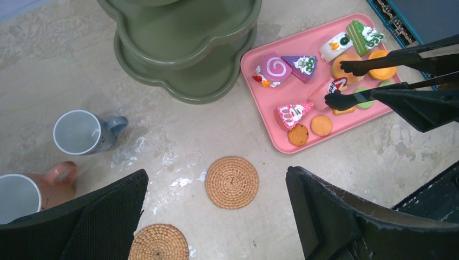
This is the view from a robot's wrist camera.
Q: Width across the grey-blue cup, please. [centimetres]
A: 6.5 centimetres
Q: The pink rectangular tray and the grey-blue cup: which of them is farther from the lens?
A: the pink rectangular tray
Q: How far away does the purple pastry sit from the point where this was shot? [centimetres]
A: 44.1 centimetres
